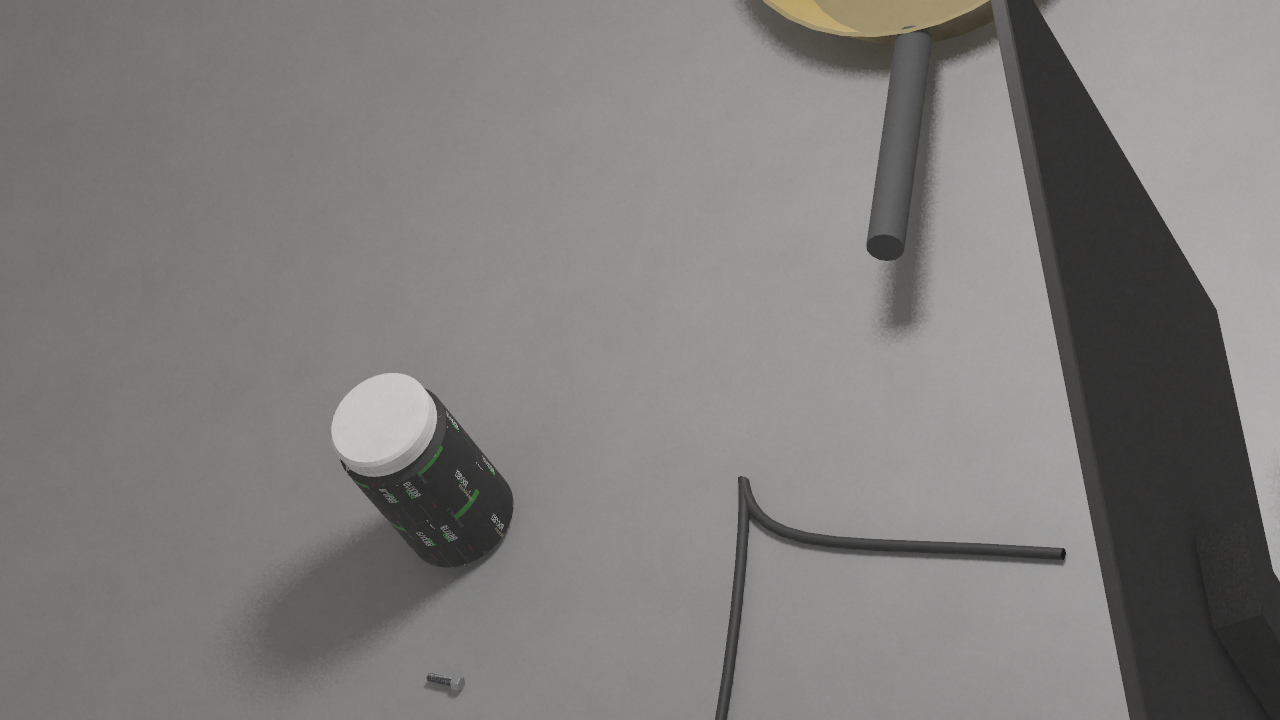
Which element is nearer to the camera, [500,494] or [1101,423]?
[1101,423]

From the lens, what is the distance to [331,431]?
3.179 meters

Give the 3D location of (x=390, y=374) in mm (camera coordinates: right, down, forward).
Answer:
(-144, 8, 3184)

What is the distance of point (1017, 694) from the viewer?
3046mm

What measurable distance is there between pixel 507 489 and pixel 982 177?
333 mm

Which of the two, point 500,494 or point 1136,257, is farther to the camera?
point 500,494

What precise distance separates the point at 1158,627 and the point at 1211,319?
45.6 cm

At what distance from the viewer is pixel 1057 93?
9.061ft

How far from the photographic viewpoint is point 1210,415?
9.455ft

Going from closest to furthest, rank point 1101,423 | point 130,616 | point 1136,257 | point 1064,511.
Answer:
point 1101,423, point 1136,257, point 1064,511, point 130,616

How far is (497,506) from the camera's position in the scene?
10.590 ft

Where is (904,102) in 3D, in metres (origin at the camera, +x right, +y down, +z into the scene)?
(0.154, -0.150, 3.226)

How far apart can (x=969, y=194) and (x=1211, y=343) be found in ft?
1.040

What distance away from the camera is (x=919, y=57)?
3.253m

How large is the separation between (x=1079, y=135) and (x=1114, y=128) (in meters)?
0.447

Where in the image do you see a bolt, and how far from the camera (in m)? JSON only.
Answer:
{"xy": [445, 680], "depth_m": 3.200}

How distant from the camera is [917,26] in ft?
10.712

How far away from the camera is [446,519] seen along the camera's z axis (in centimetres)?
320.2
